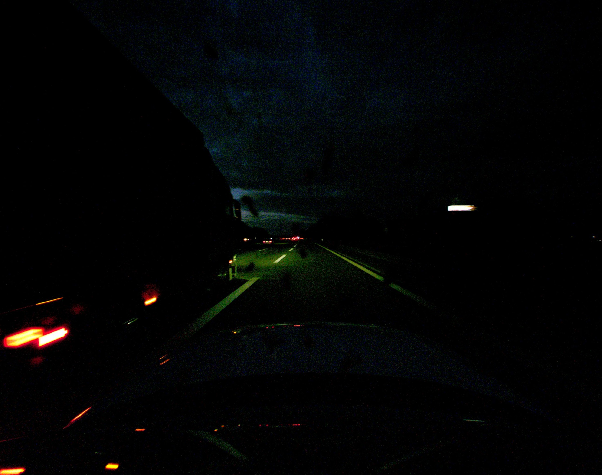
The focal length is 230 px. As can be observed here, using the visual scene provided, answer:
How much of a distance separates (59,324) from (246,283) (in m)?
5.29

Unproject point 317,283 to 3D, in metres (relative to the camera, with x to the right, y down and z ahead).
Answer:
(0.40, 1.54, 7.46)

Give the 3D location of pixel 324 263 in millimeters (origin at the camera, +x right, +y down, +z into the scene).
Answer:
(1137, 1586, 13262)

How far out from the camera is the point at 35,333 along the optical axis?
2.05 meters

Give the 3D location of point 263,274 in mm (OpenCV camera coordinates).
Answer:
(-1743, 1597, 9521)

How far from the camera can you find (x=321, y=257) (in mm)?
17467

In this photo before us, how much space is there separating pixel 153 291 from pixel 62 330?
1.48 m

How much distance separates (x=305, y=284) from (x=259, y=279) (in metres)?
2.03

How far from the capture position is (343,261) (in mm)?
13993

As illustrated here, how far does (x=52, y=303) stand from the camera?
250 cm

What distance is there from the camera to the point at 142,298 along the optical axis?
11.7 ft

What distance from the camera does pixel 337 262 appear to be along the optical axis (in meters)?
13.6

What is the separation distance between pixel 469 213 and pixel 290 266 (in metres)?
31.5

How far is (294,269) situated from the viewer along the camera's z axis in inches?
421

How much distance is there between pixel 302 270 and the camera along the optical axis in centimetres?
1044

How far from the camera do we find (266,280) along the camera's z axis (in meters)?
8.13

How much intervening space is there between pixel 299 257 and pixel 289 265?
4582mm

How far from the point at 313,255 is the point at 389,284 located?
40.6ft
